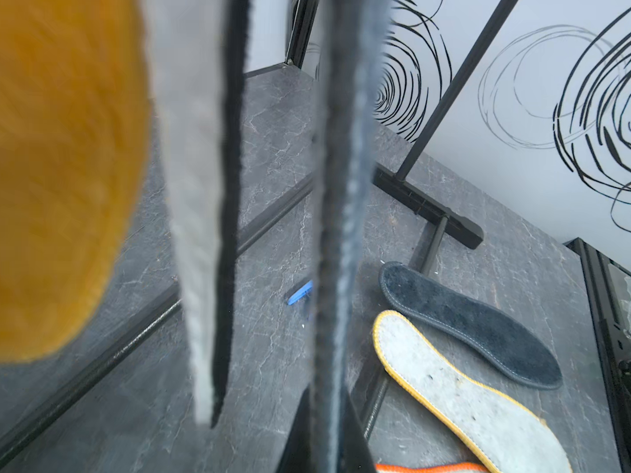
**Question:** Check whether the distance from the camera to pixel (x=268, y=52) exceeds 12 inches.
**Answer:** yes

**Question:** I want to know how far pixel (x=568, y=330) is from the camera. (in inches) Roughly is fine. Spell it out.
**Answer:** seventeen inches

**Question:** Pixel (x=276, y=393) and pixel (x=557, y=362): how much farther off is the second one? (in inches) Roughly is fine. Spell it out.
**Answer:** four inches

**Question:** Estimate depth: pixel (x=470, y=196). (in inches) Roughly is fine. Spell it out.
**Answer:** twenty-two inches

